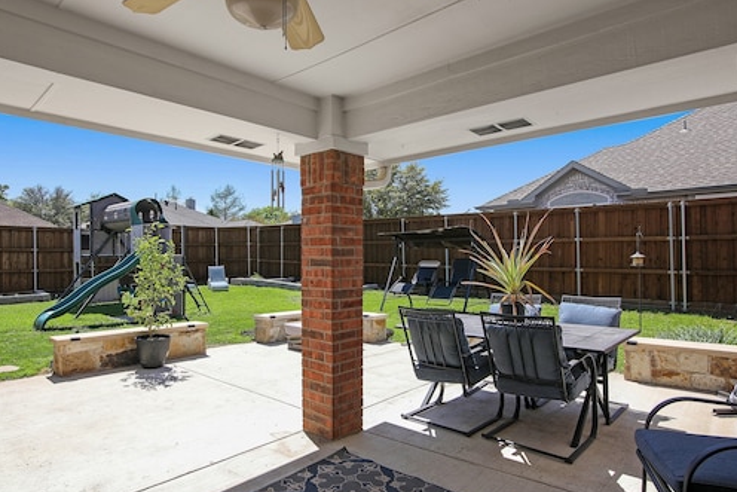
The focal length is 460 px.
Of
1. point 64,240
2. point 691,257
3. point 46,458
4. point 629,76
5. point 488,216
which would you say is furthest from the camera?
point 64,240

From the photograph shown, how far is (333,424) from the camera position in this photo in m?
3.60

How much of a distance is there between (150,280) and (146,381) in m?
1.46

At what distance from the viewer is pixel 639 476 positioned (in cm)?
308

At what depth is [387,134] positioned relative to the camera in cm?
371

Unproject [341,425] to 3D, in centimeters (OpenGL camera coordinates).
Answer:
(-23, -144, -366)

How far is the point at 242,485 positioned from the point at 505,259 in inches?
116

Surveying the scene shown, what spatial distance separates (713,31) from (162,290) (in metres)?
6.06

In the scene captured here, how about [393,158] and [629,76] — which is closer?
[629,76]

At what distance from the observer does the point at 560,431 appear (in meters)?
3.86

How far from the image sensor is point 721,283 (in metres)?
8.98

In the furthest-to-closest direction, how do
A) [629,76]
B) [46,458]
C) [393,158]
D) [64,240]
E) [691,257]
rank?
[64,240] > [691,257] > [393,158] > [46,458] > [629,76]

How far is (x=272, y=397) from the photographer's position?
4656 millimetres

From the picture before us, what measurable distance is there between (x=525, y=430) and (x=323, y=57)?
10.9 ft

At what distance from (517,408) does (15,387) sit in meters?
5.19

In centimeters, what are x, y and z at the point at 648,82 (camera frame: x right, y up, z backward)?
(157, 92, -269)

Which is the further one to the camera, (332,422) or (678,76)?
(332,422)

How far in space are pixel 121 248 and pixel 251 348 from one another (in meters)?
6.76

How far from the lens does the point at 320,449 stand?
3434mm

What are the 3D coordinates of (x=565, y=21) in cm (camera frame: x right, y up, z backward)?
(108, 124, -264)

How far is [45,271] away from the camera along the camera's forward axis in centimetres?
1381

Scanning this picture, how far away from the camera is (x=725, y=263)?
8.92m

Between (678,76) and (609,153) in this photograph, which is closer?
(678,76)
